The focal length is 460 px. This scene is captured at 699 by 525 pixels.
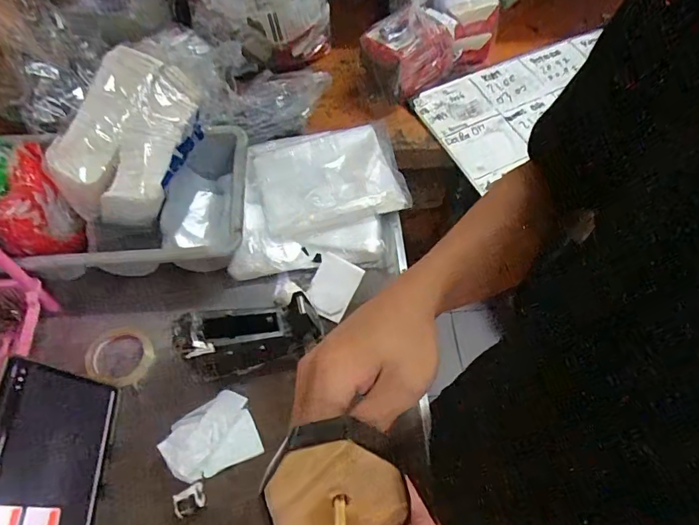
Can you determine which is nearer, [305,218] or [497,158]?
[305,218]

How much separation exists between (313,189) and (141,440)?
495 mm

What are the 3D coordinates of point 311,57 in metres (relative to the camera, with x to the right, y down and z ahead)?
(-0.085, -0.467, 1.078)

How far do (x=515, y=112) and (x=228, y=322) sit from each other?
29.27 inches

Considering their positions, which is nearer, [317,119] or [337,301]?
[337,301]

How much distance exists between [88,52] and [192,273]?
1.635ft

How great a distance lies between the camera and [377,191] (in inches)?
32.44

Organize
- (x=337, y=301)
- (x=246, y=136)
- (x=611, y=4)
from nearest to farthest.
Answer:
(x=337, y=301) → (x=246, y=136) → (x=611, y=4)

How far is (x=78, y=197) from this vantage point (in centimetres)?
70.3

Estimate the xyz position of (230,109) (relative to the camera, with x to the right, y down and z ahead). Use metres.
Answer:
(-0.225, -0.289, 0.897)

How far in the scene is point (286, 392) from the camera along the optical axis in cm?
68.9

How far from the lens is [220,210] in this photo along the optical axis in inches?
34.38

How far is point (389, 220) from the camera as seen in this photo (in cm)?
82.6

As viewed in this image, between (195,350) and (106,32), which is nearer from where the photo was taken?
(195,350)

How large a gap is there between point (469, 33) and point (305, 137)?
41.8cm

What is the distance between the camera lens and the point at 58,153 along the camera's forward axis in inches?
27.08

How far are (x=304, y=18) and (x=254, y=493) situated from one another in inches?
34.98

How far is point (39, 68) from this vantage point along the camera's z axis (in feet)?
2.640

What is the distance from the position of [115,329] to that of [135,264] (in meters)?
0.112

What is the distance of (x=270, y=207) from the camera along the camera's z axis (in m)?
0.821

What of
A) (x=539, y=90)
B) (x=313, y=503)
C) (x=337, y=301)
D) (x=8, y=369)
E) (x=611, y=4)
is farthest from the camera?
(x=611, y=4)

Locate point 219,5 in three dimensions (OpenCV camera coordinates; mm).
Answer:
(-245, -484, 904)

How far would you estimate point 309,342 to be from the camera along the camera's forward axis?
0.677m
